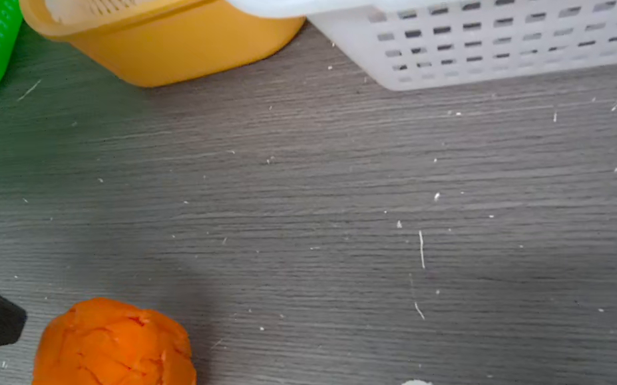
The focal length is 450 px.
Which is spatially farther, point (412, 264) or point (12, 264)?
point (12, 264)

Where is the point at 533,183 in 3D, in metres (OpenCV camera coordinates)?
(0.098, -0.003, 0.187)

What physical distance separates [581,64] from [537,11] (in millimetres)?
58

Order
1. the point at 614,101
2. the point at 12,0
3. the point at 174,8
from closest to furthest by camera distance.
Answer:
the point at 614,101 → the point at 174,8 → the point at 12,0

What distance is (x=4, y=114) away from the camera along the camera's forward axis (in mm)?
362

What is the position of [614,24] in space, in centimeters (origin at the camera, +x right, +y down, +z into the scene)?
(10.4, -5.3, 14.8)

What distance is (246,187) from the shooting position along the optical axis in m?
0.249

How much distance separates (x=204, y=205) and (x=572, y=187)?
0.186m

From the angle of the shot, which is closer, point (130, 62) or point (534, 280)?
point (534, 280)

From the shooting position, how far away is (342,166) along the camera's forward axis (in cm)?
23.0

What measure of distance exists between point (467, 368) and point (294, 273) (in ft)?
0.297

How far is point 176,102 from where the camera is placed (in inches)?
11.58

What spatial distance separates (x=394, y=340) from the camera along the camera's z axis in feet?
0.615

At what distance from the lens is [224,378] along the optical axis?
0.702ft

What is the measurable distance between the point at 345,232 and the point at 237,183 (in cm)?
7.1

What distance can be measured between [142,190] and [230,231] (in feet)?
0.229

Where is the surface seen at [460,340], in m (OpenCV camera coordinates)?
(0.064, 0.058, 0.176)

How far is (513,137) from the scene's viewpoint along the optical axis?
0.199 meters

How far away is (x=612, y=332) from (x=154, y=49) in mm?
252

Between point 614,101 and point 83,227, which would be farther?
point 83,227

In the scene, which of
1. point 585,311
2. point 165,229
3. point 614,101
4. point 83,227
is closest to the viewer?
point 585,311

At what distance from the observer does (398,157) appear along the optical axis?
0.717 ft

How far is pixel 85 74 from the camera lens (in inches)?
13.40
